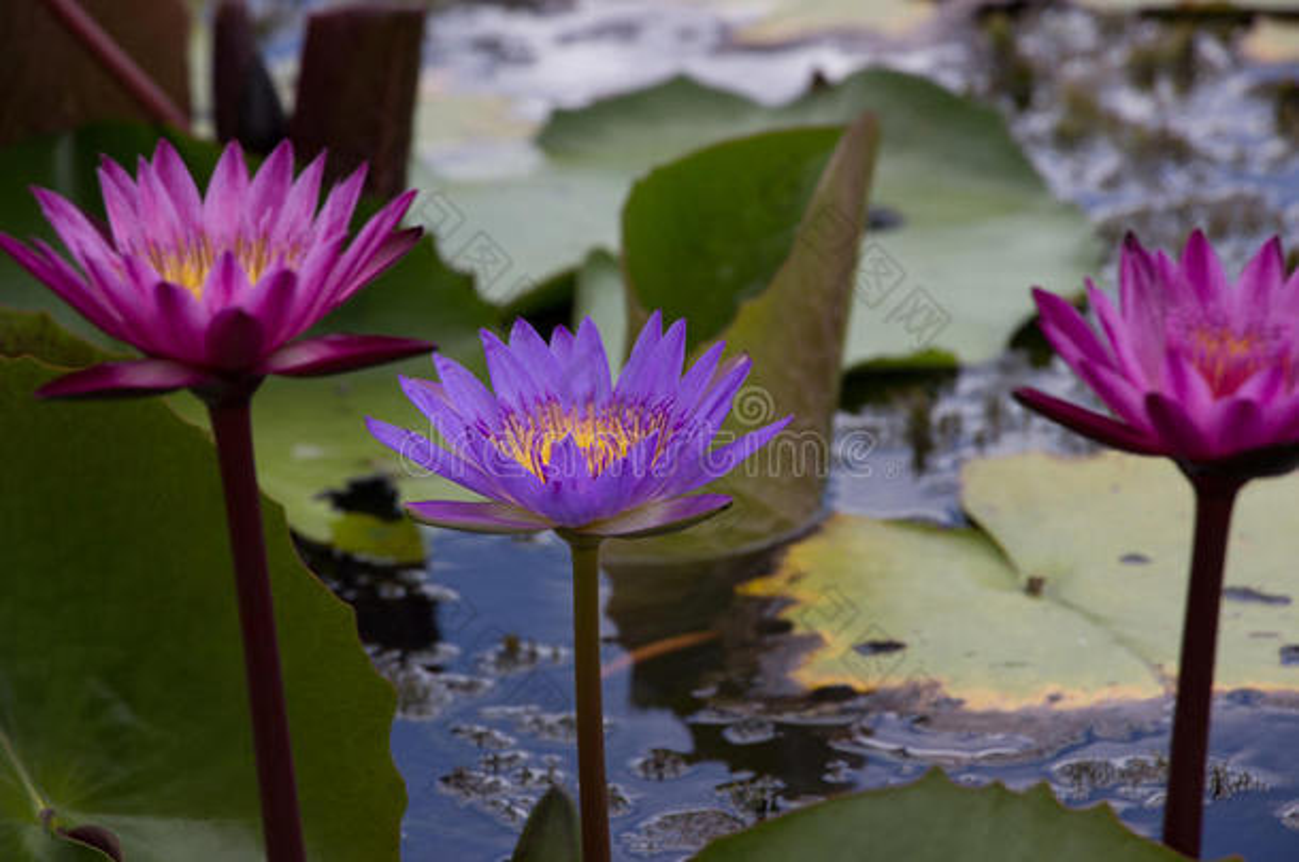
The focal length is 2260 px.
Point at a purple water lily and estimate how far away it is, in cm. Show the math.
Location: (578, 433)
Endpoints: (382, 441), (786, 420)
Size in the image = sqrt((786 - 382)^2 + (441 - 420)^2) = 405 px
True size: about 12.0 cm
Distance = focal length * true size / size in the image = 2260 * 12.0 / 405 = 67.0 cm
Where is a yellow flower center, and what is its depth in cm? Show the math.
Location: (584, 431)
Endpoints: (495, 441), (667, 426)
Size in the image = sqrt((667 - 495)^2 + (441 - 426)^2) = 173 px
True size: about 5.2 cm
Distance = focal length * true size / size in the image = 2260 * 5.2 / 173 = 67.9 cm
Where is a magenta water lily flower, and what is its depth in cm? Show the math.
Location: (1195, 418)
Endpoints: (1191, 235), (1195, 856)
Size in the image = sqrt((1195 - 1191)^2 + (856 - 235)^2) = 621 px
True size: about 18.1 cm
Distance = focal length * true size / size in the image = 2260 * 18.1 / 621 = 65.9 cm
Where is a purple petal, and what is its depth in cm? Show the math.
Location: (124, 379)
Endpoints: (37, 392), (205, 373)
Size in the image = sqrt((205 - 37)^2 + (392 - 373)^2) = 169 px
True size: about 4.5 cm
Distance = focal length * true size / size in the image = 2260 * 4.5 / 169 = 60.2 cm
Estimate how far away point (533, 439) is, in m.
0.68
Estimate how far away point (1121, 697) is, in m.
0.95
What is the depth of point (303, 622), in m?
0.74
